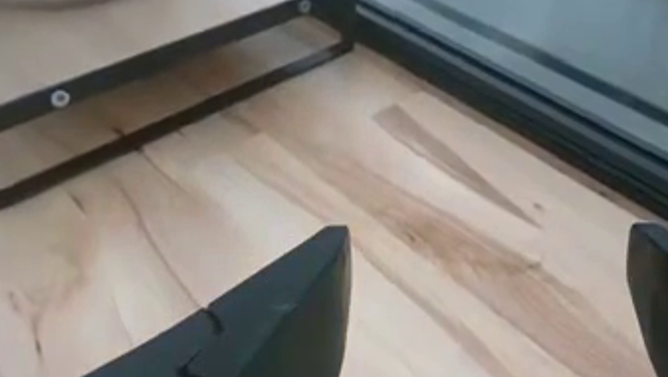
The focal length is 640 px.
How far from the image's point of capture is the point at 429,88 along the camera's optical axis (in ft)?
1.157

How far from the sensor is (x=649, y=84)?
1930 mm

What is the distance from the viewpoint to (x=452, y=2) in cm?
233.6

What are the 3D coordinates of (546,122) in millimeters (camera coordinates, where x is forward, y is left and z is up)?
(307, -105, 33)

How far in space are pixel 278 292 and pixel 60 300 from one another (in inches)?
7.65

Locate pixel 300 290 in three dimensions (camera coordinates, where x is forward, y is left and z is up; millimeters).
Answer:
(82, 4, -12)

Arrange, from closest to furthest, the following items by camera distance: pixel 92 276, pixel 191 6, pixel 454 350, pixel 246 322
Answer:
pixel 246 322 < pixel 454 350 < pixel 92 276 < pixel 191 6

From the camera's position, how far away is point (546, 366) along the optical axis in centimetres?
22.2

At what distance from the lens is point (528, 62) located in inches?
79.82

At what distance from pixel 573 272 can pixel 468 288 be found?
4.5 centimetres

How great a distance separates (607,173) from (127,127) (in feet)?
0.761

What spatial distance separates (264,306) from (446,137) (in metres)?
0.252

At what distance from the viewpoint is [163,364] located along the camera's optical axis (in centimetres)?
6.7

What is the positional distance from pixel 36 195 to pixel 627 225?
0.256m

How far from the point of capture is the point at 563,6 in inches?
91.75

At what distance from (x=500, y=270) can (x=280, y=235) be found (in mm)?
91

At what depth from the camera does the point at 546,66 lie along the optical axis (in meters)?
2.017

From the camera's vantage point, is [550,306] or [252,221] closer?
[550,306]

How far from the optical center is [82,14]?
1.061 ft

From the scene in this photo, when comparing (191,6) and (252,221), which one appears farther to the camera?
(191,6)

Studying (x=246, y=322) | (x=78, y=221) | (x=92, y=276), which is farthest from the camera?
(x=78, y=221)

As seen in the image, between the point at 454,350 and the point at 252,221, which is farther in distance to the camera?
the point at 252,221

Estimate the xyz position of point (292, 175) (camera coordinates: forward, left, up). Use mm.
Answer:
(301, 18, 6)
